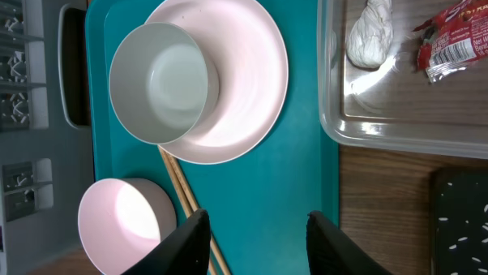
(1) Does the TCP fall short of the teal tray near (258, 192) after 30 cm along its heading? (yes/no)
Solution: no
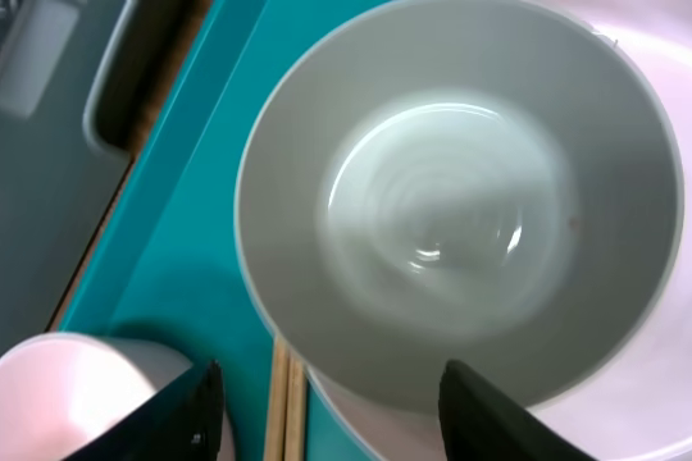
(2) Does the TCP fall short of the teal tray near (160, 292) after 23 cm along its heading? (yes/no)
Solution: no
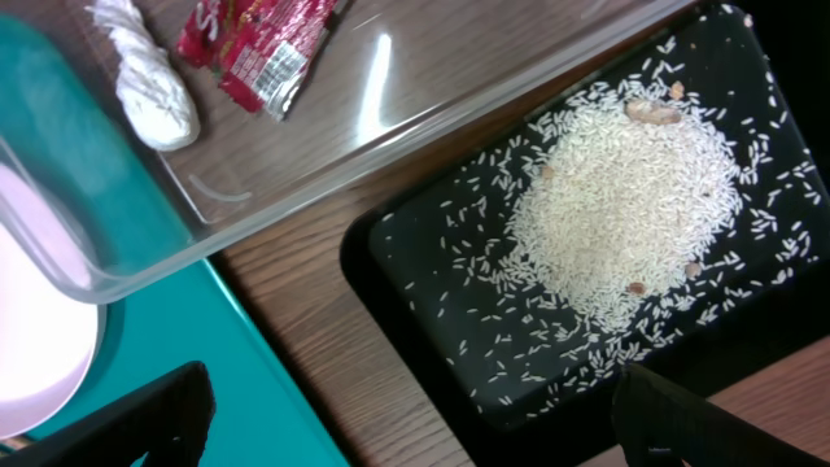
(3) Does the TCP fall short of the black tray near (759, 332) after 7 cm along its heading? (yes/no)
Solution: yes
